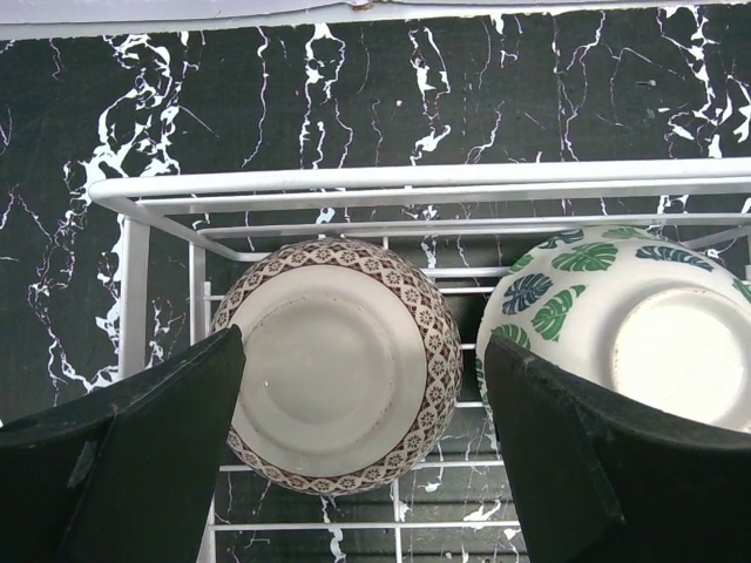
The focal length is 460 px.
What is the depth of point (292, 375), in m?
0.152
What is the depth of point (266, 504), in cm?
25.0
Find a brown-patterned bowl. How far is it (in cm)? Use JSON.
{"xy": [353, 375], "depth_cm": 15.1}
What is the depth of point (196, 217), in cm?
26.8
